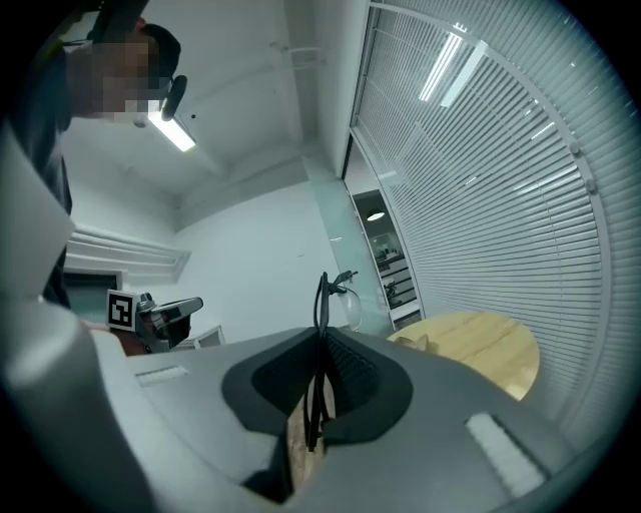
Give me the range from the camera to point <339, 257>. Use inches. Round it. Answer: Around 55 inches.
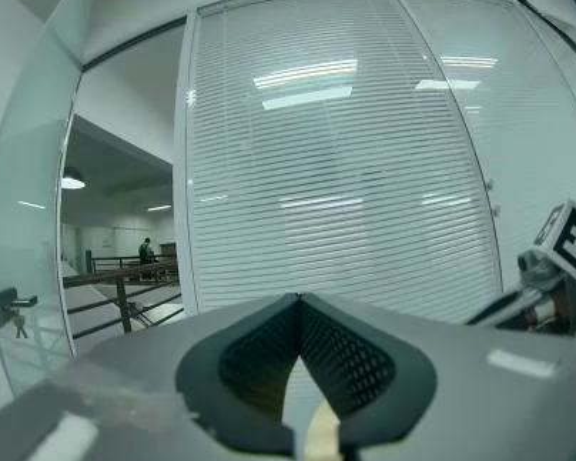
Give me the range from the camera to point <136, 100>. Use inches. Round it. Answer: Around 70 inches.
